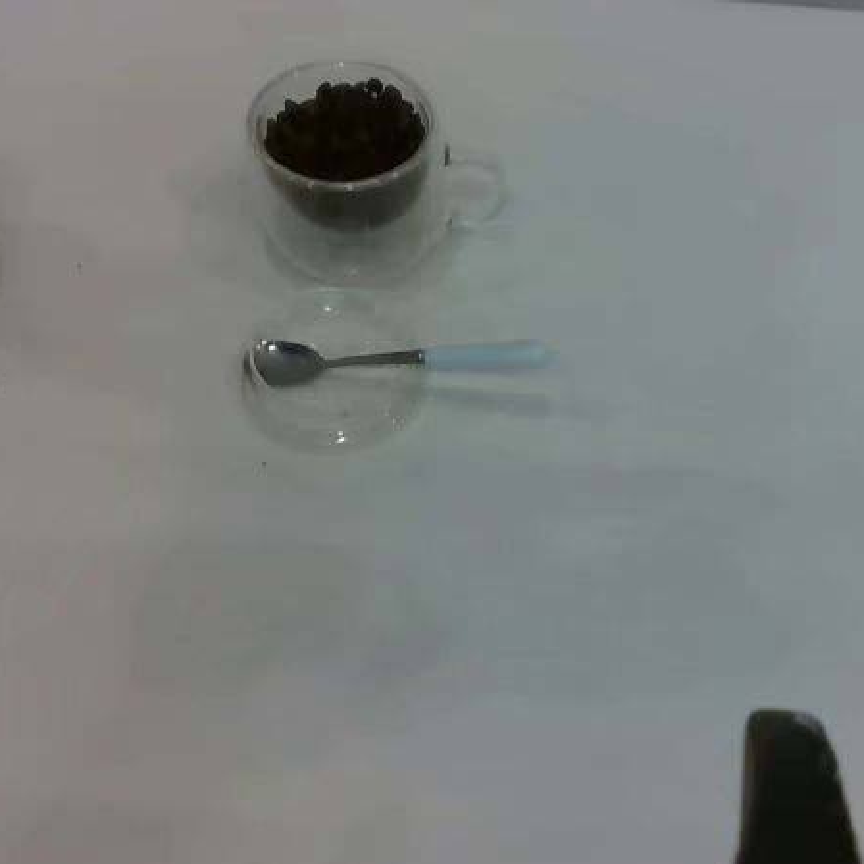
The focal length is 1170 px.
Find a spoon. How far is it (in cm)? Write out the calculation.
Location: (285, 364)
Edges: (253, 362), (547, 362)
Span in the image = 547 − 253 = 294 px
Physical span ≈ 13.8 cm
Depth = focal length × physical span ÷ span in the image = 1170 × 13.8 ÷ 294 = 54.9 cm
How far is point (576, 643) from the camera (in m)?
0.493
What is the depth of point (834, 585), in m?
0.517
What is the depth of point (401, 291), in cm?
57.7
